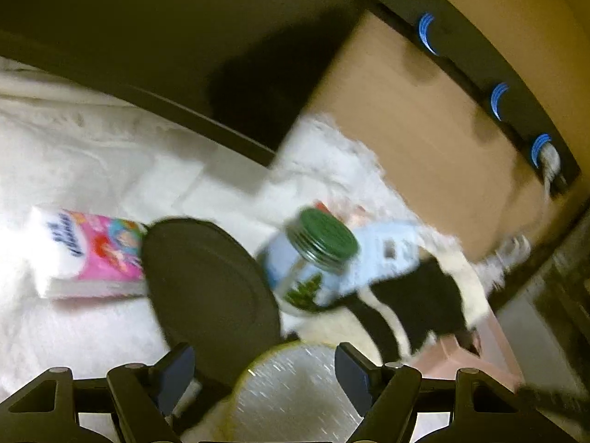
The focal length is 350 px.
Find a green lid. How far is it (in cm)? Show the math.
Location: (332, 238)
Endpoints: (304, 209), (352, 257)
Apparent span = √((352 - 304)² + (257 - 209)²) = 68 px
Actual span ≈ 5.8 cm
Distance from the camera = focal length · actual span / apparent span = 350 · 5.8 / 68 = 29.9 cm
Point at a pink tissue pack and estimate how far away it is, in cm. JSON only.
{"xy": [83, 255], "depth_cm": 18.4}
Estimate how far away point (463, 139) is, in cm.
43.7
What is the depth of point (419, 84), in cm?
39.0
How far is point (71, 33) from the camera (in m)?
0.227
